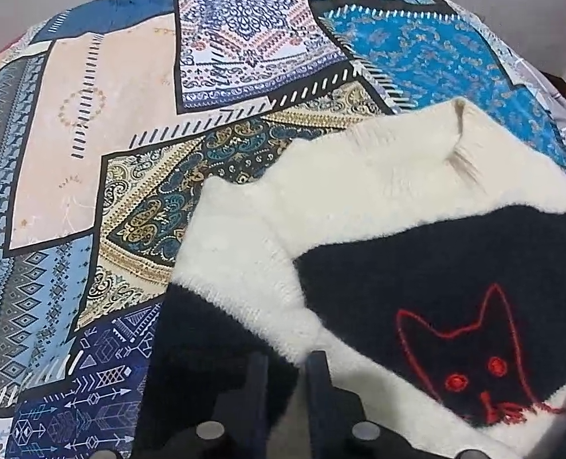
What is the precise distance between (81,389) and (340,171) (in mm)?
187

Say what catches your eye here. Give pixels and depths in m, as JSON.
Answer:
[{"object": "sweater", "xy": [404, 205], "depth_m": 0.182}]

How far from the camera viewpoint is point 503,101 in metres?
0.351

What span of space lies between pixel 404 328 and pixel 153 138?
0.881 feet

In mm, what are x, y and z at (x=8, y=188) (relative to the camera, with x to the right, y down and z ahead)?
(-257, -49, 257)

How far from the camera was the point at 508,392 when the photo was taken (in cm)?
10.3

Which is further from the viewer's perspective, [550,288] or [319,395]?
[550,288]

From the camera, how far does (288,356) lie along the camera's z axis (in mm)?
110

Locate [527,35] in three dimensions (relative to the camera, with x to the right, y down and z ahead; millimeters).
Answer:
(1241, -1067, 1298)

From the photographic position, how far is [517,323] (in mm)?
122

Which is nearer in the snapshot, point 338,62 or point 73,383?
point 73,383

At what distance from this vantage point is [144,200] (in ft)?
0.853

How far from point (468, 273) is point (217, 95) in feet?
0.909

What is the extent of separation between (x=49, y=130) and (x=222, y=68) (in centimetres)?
18.9

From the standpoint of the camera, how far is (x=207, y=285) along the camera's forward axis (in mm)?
131

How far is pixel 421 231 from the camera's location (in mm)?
163

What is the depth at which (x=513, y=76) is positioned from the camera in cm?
35.0

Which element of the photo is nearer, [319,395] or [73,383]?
[319,395]
